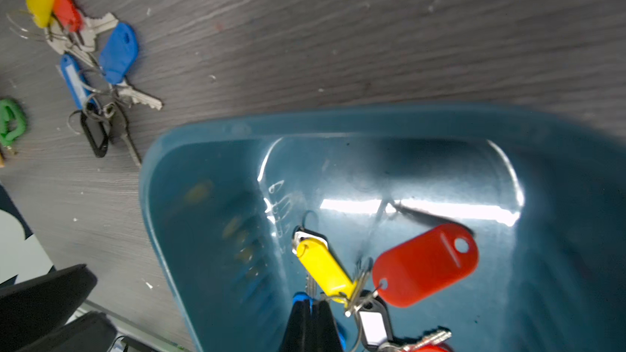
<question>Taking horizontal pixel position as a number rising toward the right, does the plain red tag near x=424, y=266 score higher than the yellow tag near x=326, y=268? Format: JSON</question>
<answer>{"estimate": "yes"}</answer>
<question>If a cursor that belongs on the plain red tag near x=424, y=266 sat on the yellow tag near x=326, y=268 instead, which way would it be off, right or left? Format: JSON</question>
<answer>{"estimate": "left"}</answer>
